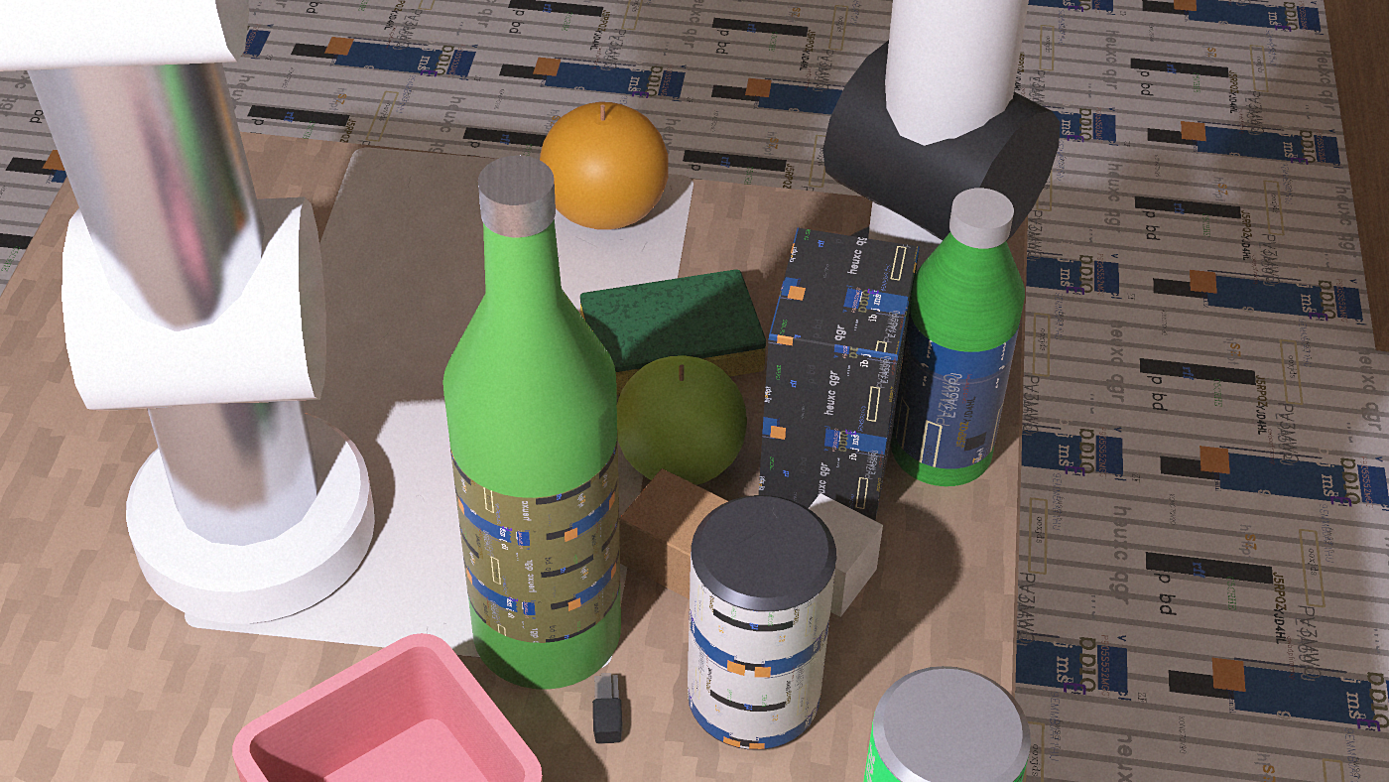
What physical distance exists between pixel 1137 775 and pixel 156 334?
120.2 cm

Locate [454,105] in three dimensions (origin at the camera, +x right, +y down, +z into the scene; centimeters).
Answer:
(-30.8, -36.6, 242.1)

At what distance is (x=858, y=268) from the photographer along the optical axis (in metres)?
0.959

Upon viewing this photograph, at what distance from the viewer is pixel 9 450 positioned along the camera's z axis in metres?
1.041

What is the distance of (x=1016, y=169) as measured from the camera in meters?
0.992

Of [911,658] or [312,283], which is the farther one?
[911,658]

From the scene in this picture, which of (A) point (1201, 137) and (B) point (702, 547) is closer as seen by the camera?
(B) point (702, 547)

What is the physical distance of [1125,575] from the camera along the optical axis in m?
1.926

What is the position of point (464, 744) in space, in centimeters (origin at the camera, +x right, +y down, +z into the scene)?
(-11.1, 17.0, 90.8)

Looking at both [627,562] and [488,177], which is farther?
[627,562]

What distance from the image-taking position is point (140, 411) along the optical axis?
1.062 meters

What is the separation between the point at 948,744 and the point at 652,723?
195 mm

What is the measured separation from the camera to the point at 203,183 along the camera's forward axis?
767 millimetres

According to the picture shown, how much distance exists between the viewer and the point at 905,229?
1028 mm

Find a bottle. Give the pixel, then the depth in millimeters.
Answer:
[534,451], 807 millimeters

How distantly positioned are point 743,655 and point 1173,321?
1436 millimetres

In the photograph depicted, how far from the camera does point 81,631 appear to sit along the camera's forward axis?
0.960m

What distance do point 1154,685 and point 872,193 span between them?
97.4 centimetres

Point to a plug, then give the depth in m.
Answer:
(607, 710), 0.919 m
